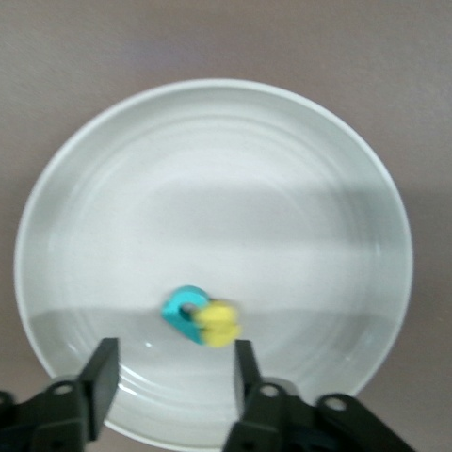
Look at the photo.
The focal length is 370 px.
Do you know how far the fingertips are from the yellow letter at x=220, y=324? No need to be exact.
0.04 meters
